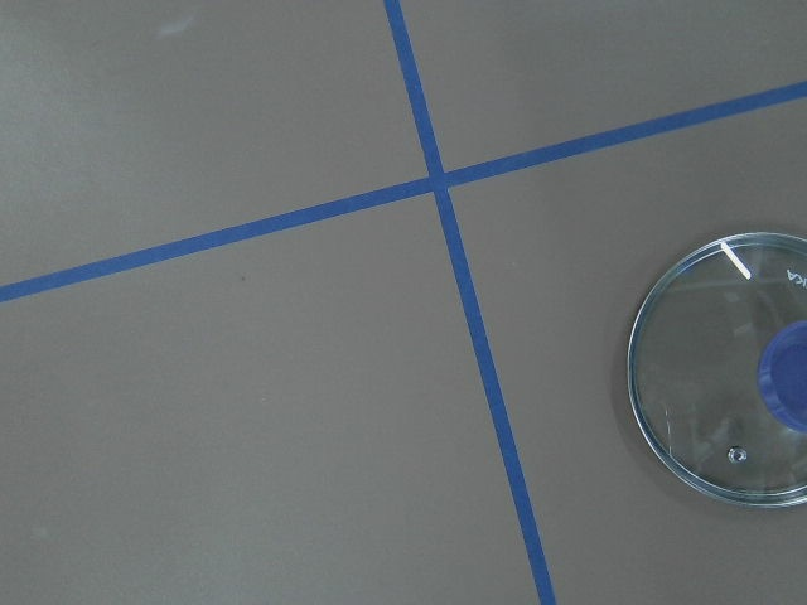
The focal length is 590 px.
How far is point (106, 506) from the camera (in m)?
0.381
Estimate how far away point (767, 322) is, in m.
0.379
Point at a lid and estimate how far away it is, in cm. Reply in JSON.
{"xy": [719, 339], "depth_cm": 37.9}
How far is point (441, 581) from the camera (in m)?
0.379
